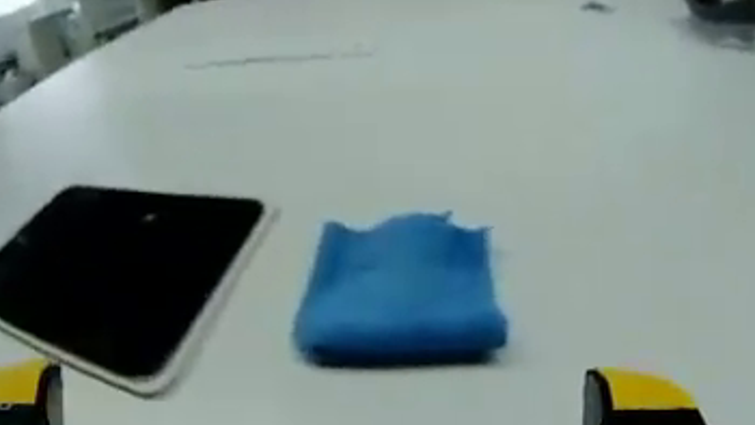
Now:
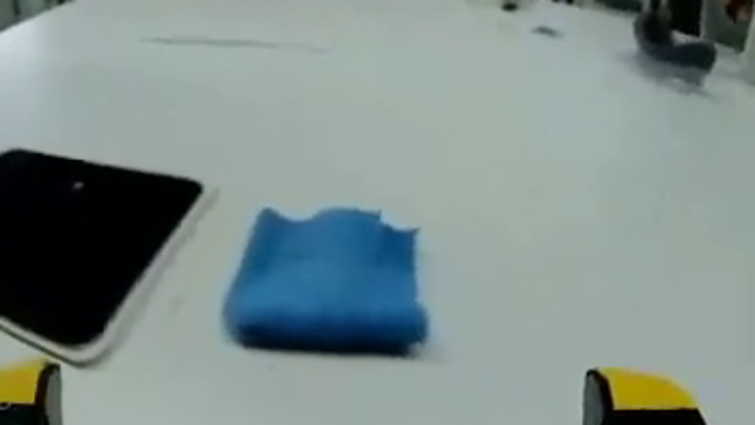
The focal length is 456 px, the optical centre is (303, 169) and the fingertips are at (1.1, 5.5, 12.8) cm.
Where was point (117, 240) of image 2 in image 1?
[182, 268]
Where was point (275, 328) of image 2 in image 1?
[346, 345]
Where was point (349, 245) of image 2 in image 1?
[418, 251]
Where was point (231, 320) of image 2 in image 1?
[302, 339]
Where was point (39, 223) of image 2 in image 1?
[103, 257]
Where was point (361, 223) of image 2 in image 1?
[429, 227]
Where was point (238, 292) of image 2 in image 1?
[307, 310]
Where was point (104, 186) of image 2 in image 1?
[169, 215]
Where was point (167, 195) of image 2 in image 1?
[228, 217]
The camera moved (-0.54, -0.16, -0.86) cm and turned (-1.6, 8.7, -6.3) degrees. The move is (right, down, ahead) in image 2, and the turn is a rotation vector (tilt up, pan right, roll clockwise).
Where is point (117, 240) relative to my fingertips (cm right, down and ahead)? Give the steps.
In image 1: (182, 268)
Lens distortion: too large to triangulate
Depth by eye ≈ 27.0 cm
Right of the camera ≈ -11.8 cm
Down from the camera ≈ 4.5 cm
From the fingertips = (right, down, depth) − fingertips = (-11.8, 4.5, 27.0) − (1.1, 5.5, 12.8) = (-12.9, -1.0, 14.2) cm
Is that point where the fingertips would close? no
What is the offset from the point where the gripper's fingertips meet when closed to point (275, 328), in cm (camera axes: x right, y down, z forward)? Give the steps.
In image 1: (346, 345)
Lens distortion: too large to triangulate
Depth by eye ≈ 20.9 cm
Right of the camera ≈ -1.4 cm
Down from the camera ≈ 7.6 cm
From the fingertips = (right, down, depth) − fingertips = (-1.4, 7.6, 20.9) − (1.1, 5.5, 12.8) = (-2.5, 2.1, 8.1) cm
Is that point where the fingertips would close? no
